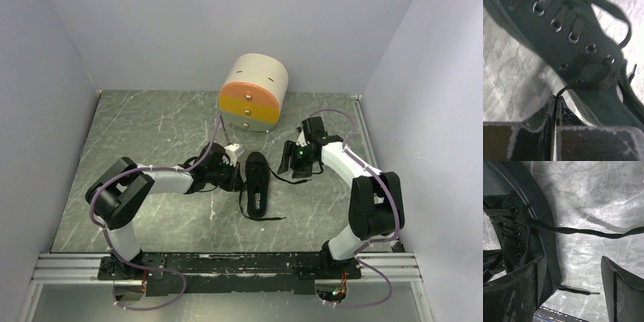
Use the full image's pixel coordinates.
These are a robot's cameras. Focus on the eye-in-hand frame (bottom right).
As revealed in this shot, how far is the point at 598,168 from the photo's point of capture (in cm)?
14.2

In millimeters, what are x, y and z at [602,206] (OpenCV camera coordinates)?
(45, -40, 162)

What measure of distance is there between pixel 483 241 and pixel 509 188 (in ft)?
0.729

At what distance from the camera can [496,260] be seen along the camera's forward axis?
0.254 meters

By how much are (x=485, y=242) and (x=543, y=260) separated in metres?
0.246

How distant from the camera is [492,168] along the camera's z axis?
0.151 metres

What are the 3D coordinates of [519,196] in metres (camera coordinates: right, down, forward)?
(-0.048, -0.049, 0.163)

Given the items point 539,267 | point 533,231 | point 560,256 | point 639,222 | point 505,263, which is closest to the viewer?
point 539,267

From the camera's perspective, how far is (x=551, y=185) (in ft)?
0.588

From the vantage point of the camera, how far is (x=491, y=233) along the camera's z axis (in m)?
0.306

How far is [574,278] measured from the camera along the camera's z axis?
26.3cm

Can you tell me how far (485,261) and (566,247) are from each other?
132mm

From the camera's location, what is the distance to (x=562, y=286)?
11.71 inches

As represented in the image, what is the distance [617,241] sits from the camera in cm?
17.9

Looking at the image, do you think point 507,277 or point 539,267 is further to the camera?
point 539,267

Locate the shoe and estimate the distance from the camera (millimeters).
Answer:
[518, 227], 190 millimeters

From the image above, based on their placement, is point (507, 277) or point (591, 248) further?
point (591, 248)

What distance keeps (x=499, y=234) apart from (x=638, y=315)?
187mm
